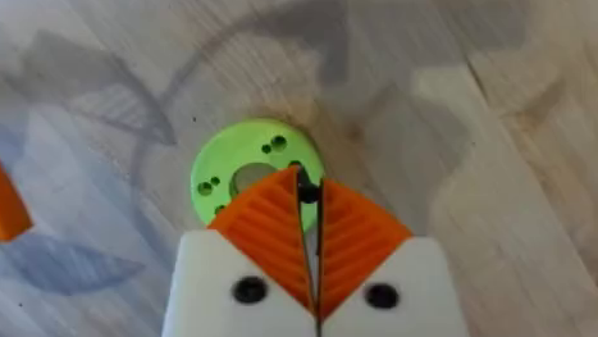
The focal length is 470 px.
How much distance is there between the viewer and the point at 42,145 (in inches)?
12.52

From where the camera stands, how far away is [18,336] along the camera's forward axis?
1.195ft

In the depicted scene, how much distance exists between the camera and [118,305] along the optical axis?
355 mm

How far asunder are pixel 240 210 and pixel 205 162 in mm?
135

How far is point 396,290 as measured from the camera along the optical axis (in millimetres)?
143

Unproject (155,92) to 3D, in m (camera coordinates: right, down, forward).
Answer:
(-0.093, -0.049, 0.305)

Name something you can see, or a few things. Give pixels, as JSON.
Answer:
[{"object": "small dark screw", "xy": [306, 191]}]

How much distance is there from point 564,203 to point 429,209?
0.094m

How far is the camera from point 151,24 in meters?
0.292

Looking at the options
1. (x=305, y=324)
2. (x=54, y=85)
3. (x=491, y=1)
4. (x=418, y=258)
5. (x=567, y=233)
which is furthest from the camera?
(x=567, y=233)

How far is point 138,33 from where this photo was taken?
0.294 meters

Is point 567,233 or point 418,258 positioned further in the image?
point 567,233

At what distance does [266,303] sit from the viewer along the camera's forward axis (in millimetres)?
137

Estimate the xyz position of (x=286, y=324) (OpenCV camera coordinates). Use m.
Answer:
(-0.004, 0.044, 0.130)

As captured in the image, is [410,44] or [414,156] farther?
[414,156]

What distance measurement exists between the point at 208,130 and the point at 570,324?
0.308 m

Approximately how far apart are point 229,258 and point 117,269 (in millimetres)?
228

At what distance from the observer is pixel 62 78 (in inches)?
11.96
